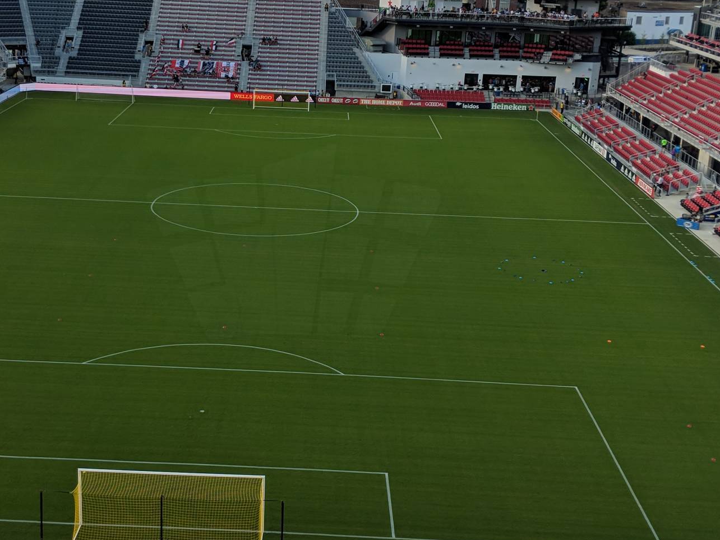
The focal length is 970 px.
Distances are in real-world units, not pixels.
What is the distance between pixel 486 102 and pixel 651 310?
3800 cm

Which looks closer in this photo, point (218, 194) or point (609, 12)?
point (218, 194)

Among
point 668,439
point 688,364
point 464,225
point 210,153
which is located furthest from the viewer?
point 210,153

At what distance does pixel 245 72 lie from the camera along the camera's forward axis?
223 ft

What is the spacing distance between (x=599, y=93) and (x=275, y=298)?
45032mm

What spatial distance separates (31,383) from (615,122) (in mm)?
42976

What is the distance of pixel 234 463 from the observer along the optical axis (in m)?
20.9

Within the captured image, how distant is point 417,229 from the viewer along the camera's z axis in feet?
126

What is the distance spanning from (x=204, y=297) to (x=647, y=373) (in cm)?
1304

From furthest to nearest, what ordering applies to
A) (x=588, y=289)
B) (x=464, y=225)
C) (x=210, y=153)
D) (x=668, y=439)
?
1. (x=210, y=153)
2. (x=464, y=225)
3. (x=588, y=289)
4. (x=668, y=439)

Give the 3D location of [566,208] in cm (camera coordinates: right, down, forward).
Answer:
(886, -265, 4260)

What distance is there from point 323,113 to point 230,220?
25581 mm

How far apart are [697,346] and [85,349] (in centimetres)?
1733

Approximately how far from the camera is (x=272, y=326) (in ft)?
92.5

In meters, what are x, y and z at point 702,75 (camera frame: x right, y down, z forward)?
(19.79, -11.26, 57.56)

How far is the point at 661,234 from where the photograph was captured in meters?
39.6

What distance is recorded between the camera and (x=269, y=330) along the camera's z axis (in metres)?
27.9

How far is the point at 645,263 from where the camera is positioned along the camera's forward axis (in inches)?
1408

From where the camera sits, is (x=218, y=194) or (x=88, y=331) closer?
(x=88, y=331)

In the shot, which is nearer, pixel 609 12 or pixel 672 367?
pixel 672 367

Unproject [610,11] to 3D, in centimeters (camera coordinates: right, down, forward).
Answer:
(1788, -1856, 7068)

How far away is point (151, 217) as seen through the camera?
37.9m

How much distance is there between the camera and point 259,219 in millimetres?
38404
